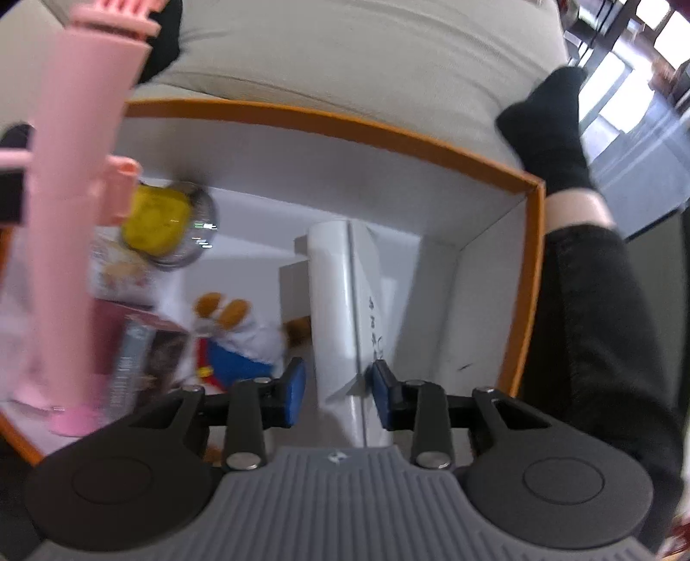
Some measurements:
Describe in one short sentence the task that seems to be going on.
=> A gripper is picking up or placing an item in a bin of assorted objects.
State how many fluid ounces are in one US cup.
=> 8 fluid ounces
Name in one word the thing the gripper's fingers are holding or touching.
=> Box
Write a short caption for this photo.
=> Gripper reaching into a bin of assorted items
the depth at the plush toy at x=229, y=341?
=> Approximately 0.178 meters
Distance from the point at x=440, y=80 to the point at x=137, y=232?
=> Approximately 0.327 meters
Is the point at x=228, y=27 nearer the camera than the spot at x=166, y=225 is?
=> Nope
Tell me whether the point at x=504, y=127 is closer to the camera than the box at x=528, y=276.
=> Nope
